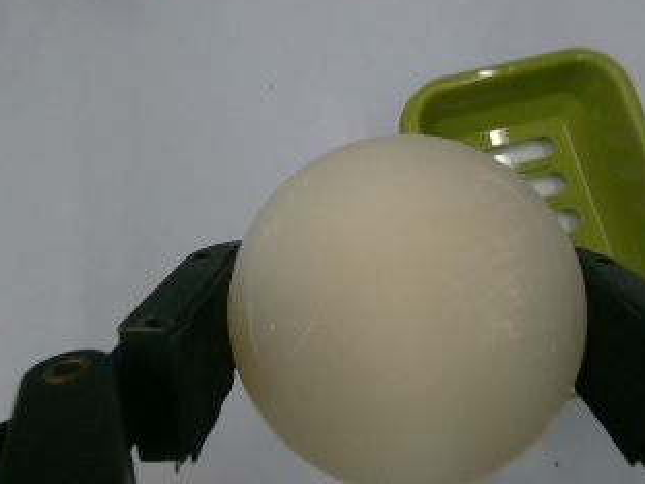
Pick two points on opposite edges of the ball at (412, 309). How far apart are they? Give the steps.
Real size ~ 6.2 cm
Edge pixels: (230, 309), (584, 309)
Size in the image = 584 - 230 = 354 px
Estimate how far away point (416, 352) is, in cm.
7.1
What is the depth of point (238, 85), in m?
0.224
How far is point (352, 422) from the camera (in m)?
0.072
